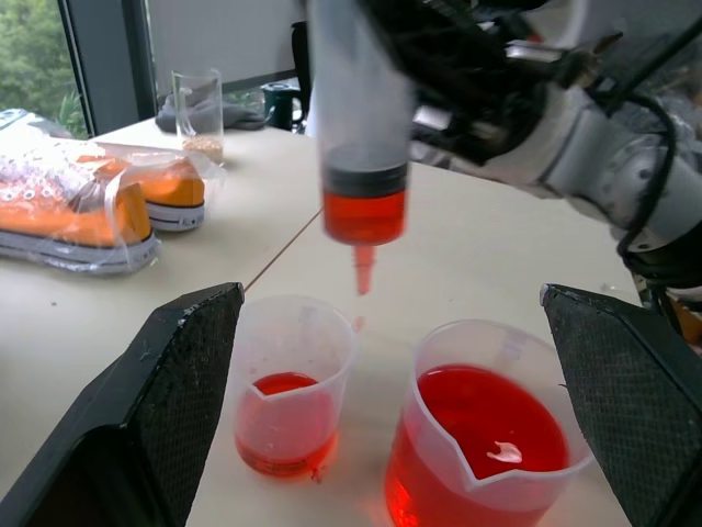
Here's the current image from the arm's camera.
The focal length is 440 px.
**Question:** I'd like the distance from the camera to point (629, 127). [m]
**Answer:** 0.227 m

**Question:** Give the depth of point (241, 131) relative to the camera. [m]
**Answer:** 0.758 m

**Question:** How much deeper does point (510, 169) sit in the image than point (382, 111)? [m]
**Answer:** 0.063 m

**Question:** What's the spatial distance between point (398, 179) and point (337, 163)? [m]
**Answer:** 0.026 m

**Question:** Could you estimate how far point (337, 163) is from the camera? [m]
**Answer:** 0.178 m

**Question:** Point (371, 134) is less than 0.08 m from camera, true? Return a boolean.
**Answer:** false

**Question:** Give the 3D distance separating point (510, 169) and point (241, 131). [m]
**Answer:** 0.627 m

